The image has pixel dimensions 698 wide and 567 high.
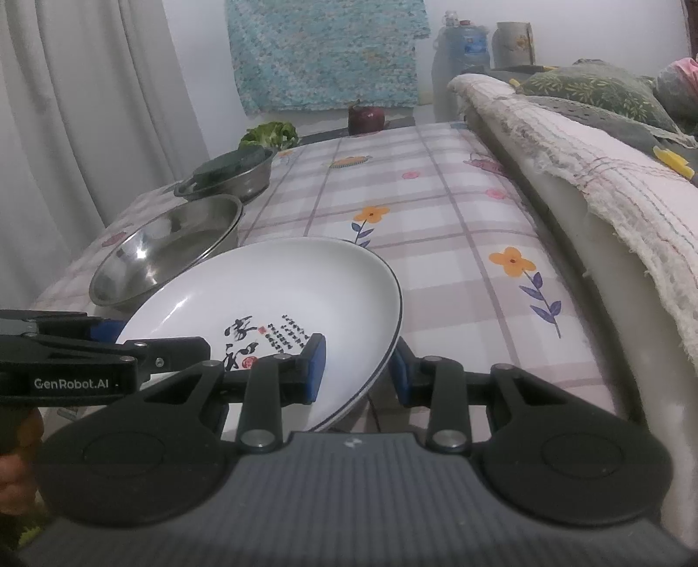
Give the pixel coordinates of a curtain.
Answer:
(87,109)

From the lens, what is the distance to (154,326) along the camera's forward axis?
7.27 inches

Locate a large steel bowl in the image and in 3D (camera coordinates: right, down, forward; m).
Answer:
(165, 249), at (-0.225, -0.022, 0.347)

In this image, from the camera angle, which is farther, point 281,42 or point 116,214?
point 281,42

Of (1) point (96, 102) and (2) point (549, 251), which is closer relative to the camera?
(2) point (549, 251)

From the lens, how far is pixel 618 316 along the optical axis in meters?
0.147

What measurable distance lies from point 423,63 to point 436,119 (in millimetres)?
402

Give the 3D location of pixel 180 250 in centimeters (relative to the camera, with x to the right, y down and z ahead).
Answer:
(-20.4, -2.0, 34.8)

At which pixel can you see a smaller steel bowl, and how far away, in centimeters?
(257, 175), 41.7 centimeters

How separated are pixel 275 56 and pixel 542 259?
2.226 meters

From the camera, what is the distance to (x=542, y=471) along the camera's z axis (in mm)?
41

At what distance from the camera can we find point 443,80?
5.859 feet

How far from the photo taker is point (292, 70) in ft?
6.142

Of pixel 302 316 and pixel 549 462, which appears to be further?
pixel 302 316

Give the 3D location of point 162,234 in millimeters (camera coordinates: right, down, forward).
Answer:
(-234, -40, 352)

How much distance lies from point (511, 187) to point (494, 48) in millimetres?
1885

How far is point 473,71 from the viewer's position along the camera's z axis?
0.744m

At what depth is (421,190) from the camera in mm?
336

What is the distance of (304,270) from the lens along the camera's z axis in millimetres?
210

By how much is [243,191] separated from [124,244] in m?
0.174

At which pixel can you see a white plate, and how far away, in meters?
(270, 284), 0.214 meters
